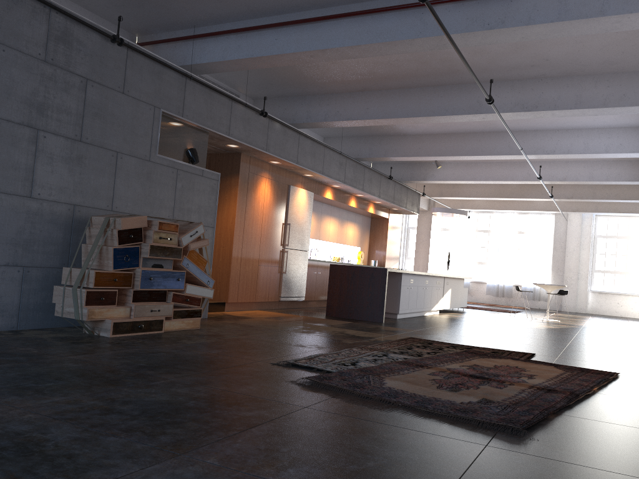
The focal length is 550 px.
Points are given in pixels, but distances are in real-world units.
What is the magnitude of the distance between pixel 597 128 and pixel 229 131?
6.95 metres

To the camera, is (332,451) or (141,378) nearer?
(332,451)

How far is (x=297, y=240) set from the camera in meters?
11.1

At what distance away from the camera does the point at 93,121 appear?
616cm

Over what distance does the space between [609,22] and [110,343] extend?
5662 mm

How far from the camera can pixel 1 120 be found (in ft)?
17.2

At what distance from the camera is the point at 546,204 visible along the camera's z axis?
62.6 feet

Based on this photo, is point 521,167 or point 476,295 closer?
point 521,167

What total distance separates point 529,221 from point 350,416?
66.0ft

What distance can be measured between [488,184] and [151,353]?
14.1 m

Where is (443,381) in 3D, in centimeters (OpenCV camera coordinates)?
(81, 105, 446)

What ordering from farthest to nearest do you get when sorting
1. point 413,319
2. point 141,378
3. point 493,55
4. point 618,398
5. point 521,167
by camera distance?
point 521,167 → point 413,319 → point 493,55 → point 618,398 → point 141,378

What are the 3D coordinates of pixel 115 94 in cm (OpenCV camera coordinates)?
(-264, -182, 640)

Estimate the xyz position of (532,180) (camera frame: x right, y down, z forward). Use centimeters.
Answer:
(473, -177, 1380)

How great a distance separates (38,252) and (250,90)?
5437mm

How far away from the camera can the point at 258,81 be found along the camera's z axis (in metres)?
9.46

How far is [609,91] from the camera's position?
7837 millimetres

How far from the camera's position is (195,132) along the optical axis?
25.6 ft

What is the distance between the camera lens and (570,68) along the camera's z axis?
7.82 m

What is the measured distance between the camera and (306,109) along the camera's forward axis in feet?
32.8

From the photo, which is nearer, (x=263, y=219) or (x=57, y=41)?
(x=57, y=41)

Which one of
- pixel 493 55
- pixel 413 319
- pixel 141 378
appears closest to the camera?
pixel 141 378

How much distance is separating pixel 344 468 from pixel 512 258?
68.2 ft
